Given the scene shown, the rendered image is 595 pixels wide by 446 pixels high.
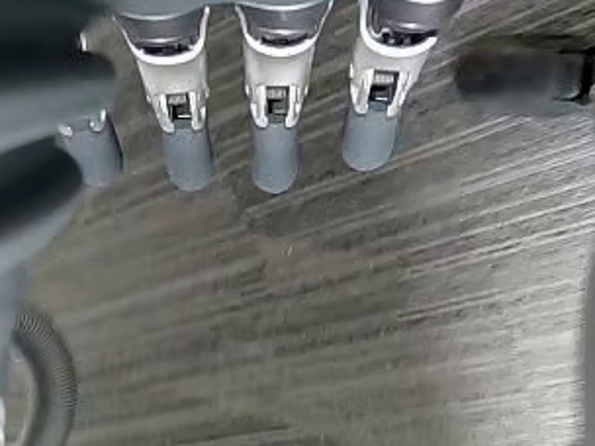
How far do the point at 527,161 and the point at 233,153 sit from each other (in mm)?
280

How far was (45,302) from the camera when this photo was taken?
78.6cm

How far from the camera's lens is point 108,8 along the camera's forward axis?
7.3 cm

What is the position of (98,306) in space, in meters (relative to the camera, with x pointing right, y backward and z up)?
(-0.251, -0.759, -0.106)

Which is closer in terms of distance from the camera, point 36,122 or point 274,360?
point 36,122

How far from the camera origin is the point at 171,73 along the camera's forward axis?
0.497 ft

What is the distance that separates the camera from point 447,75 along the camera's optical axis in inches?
22.05

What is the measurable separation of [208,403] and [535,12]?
539mm

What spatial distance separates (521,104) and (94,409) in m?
0.638

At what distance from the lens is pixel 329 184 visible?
62.0 cm

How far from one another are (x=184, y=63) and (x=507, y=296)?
1.661 ft

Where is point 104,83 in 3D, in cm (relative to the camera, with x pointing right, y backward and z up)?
(-2.3, -7.4, 1.7)

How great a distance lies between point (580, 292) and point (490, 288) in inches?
2.89

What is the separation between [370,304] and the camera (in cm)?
64.0

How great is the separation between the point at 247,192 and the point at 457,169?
21.1 cm

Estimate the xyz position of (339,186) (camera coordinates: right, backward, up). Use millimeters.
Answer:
(41, -618, 35)

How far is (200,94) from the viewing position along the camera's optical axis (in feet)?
0.540

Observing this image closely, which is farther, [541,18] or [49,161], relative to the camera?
[541,18]

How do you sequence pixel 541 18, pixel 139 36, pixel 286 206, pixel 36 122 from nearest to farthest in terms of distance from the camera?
pixel 36 122, pixel 139 36, pixel 541 18, pixel 286 206

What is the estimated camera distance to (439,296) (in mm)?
614

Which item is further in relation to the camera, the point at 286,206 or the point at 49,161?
the point at 286,206

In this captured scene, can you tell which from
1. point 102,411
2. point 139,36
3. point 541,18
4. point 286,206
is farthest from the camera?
point 102,411

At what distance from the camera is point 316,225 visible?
0.637 m
